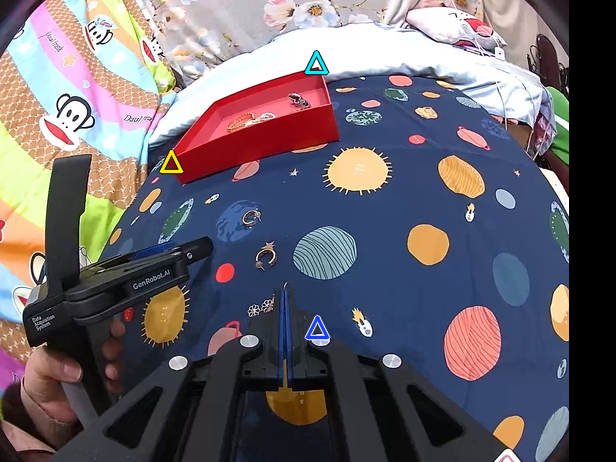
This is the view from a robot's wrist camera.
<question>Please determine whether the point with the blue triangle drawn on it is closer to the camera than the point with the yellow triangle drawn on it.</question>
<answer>Yes.</answer>
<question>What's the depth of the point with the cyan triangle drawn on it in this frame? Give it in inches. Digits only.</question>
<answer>18.0</answer>
